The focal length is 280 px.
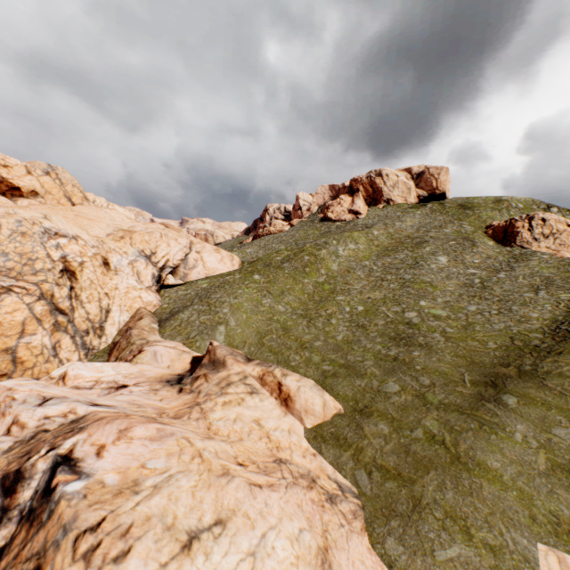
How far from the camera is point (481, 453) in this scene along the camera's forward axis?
13750 millimetres

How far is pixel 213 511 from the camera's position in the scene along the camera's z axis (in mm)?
7824

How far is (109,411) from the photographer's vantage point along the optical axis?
11992mm

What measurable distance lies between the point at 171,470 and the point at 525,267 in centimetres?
4646

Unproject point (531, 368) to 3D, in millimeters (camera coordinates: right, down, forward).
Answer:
(16579, 5606, 19188)

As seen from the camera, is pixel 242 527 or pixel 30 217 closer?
pixel 242 527

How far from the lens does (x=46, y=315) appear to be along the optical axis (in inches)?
929

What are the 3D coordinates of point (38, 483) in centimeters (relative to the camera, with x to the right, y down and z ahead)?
(-708, 570, 820)

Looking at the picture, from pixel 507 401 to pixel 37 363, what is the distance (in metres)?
33.1

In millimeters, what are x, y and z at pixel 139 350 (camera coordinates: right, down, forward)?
(-12302, 5530, 24078)

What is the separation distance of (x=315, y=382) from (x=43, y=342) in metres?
21.9

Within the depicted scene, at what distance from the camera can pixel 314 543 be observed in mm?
8656

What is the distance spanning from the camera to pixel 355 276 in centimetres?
4212

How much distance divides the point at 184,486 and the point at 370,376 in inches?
650

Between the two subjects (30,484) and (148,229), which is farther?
(148,229)

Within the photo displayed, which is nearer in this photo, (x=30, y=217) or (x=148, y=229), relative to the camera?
(x=30, y=217)

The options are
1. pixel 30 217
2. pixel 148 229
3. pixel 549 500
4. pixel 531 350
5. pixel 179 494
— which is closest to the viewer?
pixel 179 494

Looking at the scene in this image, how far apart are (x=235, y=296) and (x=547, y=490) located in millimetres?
28874

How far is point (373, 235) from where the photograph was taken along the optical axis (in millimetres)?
56062

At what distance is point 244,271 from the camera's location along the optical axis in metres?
41.7

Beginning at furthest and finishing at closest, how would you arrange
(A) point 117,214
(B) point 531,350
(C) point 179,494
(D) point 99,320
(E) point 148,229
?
(A) point 117,214 > (E) point 148,229 > (D) point 99,320 > (B) point 531,350 > (C) point 179,494

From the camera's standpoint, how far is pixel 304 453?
14477 mm

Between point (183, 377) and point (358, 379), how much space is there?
42.0ft
